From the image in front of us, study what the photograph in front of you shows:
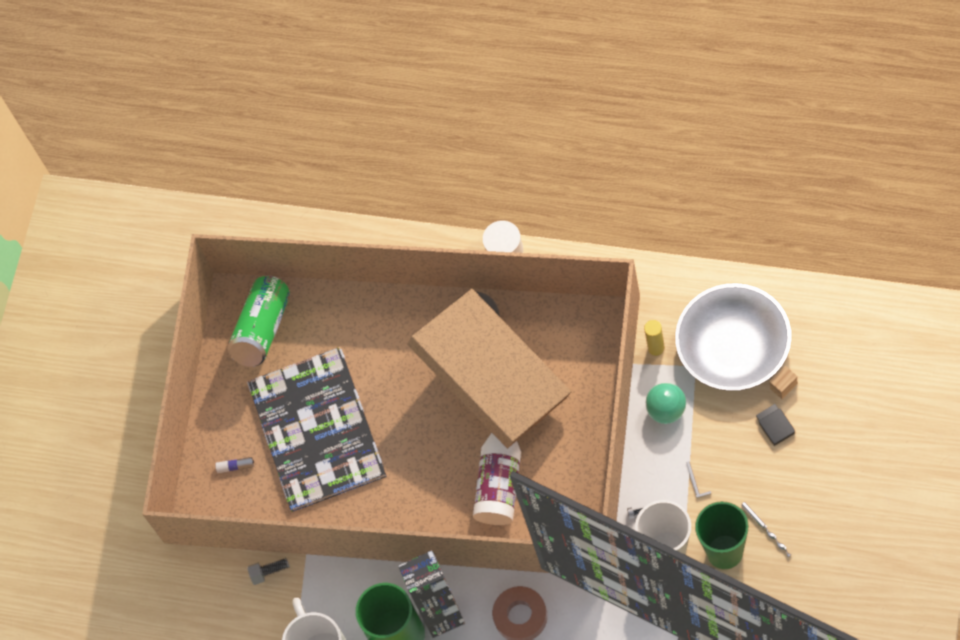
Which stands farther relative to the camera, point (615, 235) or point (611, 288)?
point (615, 235)

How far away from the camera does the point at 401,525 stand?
3437 millimetres

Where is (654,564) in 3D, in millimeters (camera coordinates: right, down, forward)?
(198, 278, 2955)

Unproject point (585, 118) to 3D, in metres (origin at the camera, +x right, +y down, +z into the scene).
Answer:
(0.189, -0.361, 4.662)

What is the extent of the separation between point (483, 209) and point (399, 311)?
108.0 cm

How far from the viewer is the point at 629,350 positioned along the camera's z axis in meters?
3.432

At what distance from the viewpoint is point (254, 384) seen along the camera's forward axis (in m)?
3.531

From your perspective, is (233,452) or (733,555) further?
(233,452)

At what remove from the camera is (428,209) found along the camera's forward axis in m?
4.631

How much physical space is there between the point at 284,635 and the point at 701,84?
67.23 inches

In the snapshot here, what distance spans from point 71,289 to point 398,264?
1.573ft

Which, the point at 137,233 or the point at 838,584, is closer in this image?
the point at 838,584

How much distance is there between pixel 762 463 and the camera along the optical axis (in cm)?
341.2

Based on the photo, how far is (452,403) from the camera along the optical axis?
137.63 inches

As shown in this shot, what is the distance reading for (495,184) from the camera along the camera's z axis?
4.633 m

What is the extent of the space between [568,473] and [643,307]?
257 mm

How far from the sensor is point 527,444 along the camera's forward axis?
11.349 ft

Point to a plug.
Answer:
[775,425]
